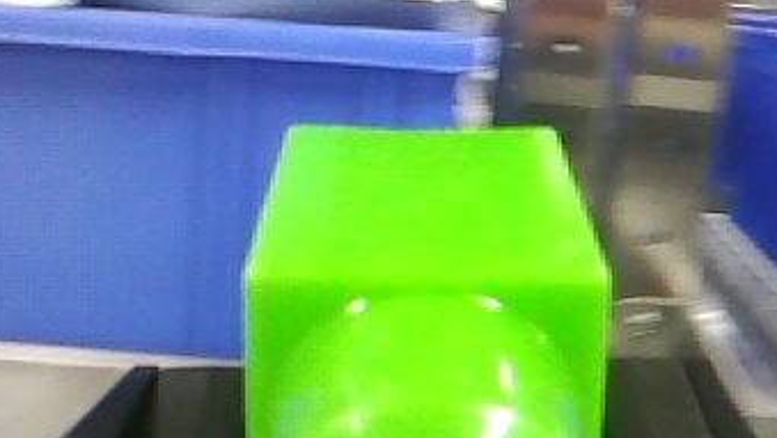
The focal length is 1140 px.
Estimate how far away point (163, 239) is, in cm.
49.7
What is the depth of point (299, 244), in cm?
9.7
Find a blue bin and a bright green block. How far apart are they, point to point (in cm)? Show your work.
Blue bin: at (83, 166), depth ≈ 49.2 cm
Bright green block: at (427, 372), depth ≈ 8.4 cm
Difference across the image ≈ 14.2 cm
Depth difference = 49.2 - 8.4 = 40.8 cm
Straight-line distance = √(difference across the image² + depth difference²) = √(14.2² + 40.8²) = 43.2 cm
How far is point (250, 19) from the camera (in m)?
0.506
